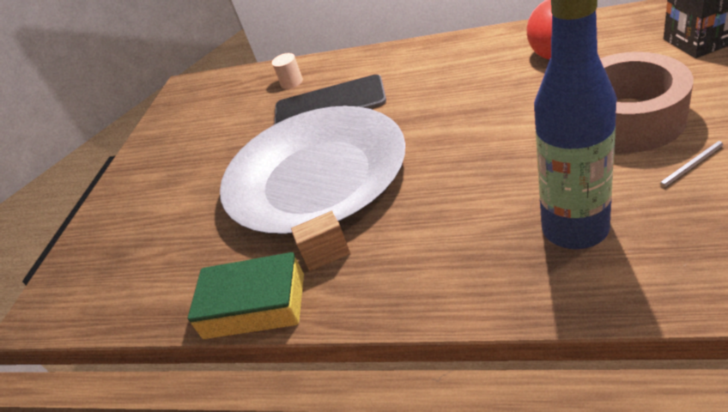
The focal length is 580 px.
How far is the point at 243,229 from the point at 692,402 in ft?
1.66

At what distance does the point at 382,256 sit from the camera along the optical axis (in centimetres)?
57.0

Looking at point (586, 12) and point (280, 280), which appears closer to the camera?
point (586, 12)

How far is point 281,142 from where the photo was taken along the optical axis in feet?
2.42

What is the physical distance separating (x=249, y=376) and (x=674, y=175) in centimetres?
45.0

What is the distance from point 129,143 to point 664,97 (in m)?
0.70

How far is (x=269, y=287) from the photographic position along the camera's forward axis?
0.53 m

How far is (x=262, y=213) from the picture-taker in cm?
64.8

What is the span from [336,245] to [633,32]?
48.5 centimetres

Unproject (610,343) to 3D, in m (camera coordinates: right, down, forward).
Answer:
(0.191, 0.107, 0.450)

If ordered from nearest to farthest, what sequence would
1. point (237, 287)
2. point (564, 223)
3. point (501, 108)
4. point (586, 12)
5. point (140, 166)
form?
point (586, 12), point (564, 223), point (237, 287), point (501, 108), point (140, 166)

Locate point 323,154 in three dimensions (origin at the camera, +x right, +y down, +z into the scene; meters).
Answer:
(-0.050, -0.063, 0.711)

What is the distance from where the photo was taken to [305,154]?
0.72 meters

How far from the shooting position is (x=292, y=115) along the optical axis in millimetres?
786

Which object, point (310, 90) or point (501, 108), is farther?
point (310, 90)

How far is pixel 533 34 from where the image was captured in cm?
71.3

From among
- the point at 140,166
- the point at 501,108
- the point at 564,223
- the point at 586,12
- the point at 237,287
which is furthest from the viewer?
the point at 140,166

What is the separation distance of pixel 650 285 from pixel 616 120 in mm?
177

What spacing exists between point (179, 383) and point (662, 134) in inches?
19.92

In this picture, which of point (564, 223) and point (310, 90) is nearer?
point (564, 223)

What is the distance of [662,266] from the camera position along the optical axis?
48.4 cm

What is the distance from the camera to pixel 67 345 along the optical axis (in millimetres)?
588

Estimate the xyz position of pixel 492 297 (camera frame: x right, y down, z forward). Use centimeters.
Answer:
(11.1, 7.9, 50.4)
